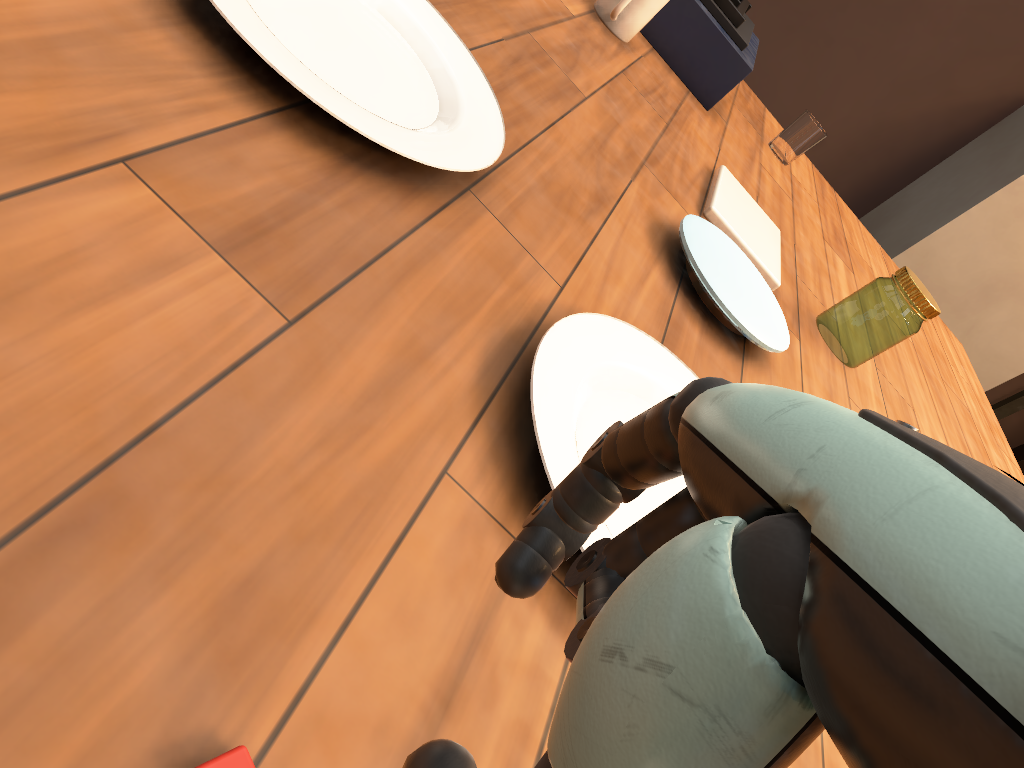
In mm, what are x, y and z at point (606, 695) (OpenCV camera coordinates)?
(10, 34, 78)

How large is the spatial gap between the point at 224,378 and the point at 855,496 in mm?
263

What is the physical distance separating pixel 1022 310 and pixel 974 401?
1.644 meters

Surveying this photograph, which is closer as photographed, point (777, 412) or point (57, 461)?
point (777, 412)

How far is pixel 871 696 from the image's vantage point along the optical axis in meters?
0.058

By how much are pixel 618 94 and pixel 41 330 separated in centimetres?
83.8

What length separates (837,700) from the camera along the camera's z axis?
6.1cm

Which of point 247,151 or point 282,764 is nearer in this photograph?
point 282,764

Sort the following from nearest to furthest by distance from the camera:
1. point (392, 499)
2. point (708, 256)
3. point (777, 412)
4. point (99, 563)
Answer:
point (777, 412), point (99, 563), point (392, 499), point (708, 256)

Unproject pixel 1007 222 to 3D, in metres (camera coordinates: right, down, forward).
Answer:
(1.913, -0.624, 2.736)

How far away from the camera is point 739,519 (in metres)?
0.083

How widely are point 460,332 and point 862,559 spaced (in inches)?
14.04

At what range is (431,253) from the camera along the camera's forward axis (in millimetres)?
436

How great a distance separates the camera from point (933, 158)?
132.13 inches

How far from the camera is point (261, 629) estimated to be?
243mm

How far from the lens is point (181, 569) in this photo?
0.772 ft

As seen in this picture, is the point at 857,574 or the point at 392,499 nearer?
the point at 857,574

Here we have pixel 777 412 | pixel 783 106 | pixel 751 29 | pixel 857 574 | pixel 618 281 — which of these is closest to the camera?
pixel 857 574

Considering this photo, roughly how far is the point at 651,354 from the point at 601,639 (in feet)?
1.499

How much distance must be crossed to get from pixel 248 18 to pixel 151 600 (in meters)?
0.330

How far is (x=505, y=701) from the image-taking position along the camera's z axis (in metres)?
0.296

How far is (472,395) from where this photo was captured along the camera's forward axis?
15.33 inches

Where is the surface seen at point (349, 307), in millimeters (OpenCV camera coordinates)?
(-83, -39, 360)
